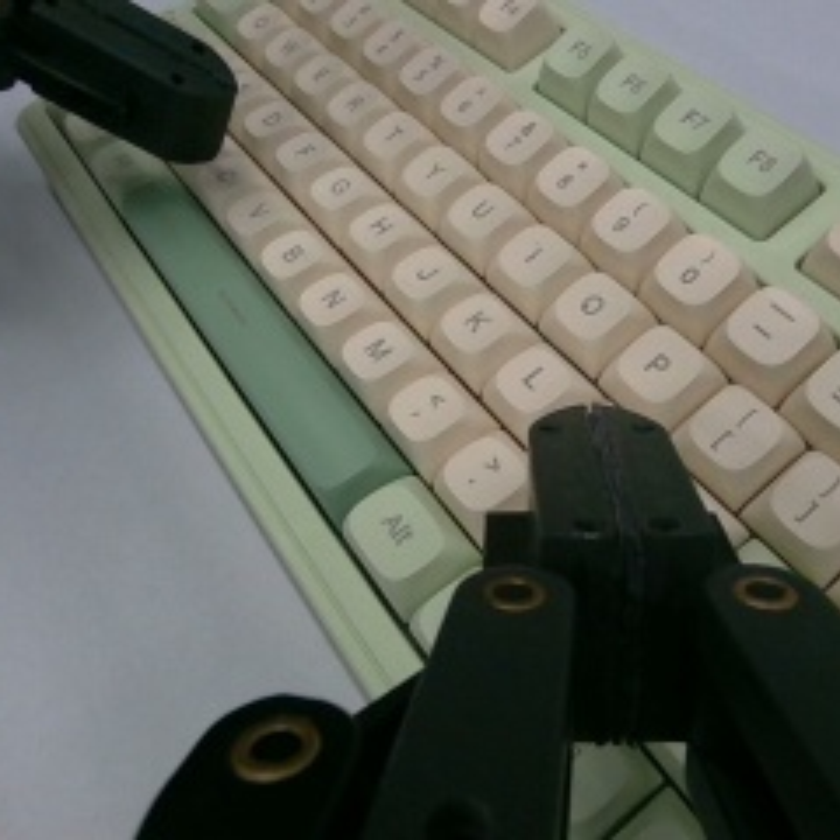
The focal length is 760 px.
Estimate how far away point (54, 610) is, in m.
0.171
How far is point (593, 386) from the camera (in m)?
0.149
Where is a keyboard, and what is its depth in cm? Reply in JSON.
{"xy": [495, 232], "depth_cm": 16.6}
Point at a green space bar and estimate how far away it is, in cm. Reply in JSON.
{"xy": [348, 463], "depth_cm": 14.6}
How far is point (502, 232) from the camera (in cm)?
16.7
